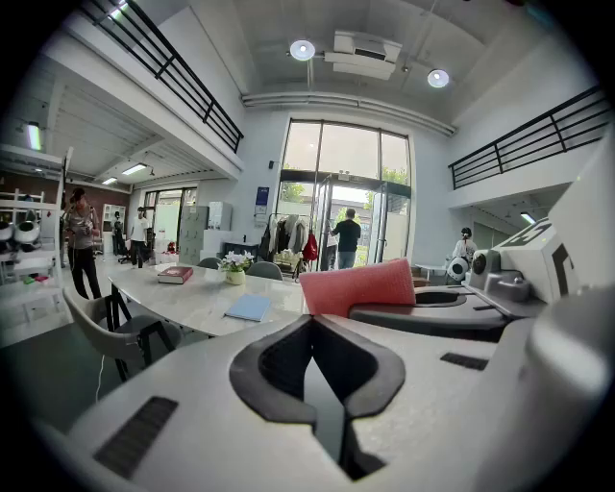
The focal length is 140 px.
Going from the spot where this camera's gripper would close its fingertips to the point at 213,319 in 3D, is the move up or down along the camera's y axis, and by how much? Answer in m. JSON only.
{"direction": "down", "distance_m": 0.224}

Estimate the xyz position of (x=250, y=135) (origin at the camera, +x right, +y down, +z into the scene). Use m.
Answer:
(-1.632, -3.035, 3.341)

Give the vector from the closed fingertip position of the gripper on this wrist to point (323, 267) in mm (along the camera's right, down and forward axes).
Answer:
(357, 530, 3497)

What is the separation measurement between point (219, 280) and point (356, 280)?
992mm

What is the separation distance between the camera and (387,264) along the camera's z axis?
0.098 meters

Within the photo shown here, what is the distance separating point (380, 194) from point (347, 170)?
3.505 ft

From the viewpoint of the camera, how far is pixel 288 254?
3.381 m

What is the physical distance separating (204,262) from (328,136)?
167.66 inches

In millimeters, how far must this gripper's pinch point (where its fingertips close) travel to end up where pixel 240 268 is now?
868

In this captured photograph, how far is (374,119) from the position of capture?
312.1 cm

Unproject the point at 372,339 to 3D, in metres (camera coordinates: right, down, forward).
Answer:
(0.033, 0.049, 0.064)

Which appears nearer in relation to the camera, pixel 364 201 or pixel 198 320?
pixel 198 320

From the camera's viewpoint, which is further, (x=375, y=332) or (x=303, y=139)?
(x=303, y=139)

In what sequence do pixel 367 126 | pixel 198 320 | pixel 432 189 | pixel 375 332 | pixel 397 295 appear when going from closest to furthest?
pixel 375 332
pixel 397 295
pixel 198 320
pixel 432 189
pixel 367 126

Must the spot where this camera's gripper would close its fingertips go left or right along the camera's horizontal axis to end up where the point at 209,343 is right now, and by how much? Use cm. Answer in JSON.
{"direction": "left", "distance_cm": 5.7}

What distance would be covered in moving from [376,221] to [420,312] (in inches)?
143.62

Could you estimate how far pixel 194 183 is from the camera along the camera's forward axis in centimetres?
349.3

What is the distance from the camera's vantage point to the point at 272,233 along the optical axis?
332.2 cm

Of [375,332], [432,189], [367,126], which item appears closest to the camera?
[375,332]

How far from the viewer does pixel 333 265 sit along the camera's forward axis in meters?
3.577

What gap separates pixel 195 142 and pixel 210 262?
226.1 centimetres

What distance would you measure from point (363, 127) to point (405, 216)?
288.3 centimetres

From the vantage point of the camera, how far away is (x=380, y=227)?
3001 millimetres

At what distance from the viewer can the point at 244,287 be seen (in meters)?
0.802

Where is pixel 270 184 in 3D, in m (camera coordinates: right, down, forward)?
(-0.957, -1.490, 3.420)

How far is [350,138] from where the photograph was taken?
3504 mm
